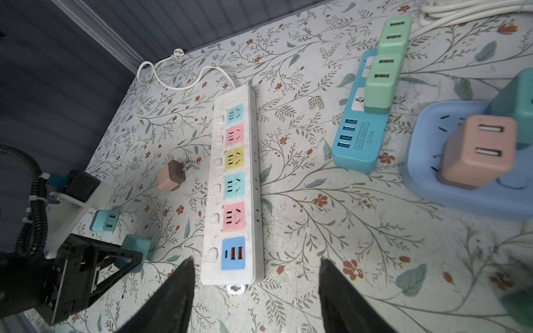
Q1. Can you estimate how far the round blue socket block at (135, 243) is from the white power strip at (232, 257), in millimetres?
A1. approx. 170 mm

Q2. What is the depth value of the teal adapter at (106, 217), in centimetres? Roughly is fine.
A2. approx. 39 cm

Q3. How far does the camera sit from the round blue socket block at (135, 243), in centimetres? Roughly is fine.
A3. approx. 29 cm

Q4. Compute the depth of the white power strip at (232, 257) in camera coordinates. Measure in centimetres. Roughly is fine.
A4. approx. 23 cm

